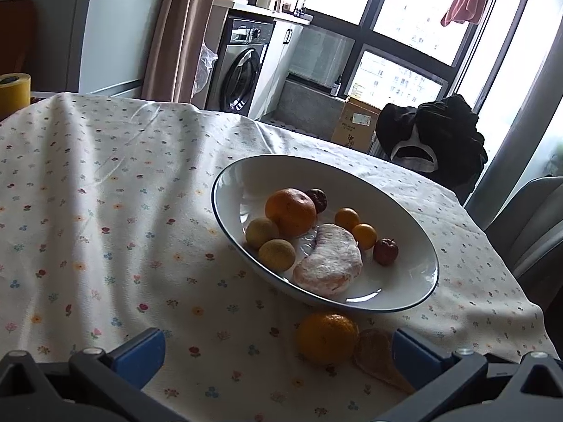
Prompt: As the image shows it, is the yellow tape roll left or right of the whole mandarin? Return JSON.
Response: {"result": "left"}

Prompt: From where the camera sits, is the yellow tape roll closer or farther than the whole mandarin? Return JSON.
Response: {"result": "farther"}

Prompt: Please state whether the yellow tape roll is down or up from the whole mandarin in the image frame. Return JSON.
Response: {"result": "up"}

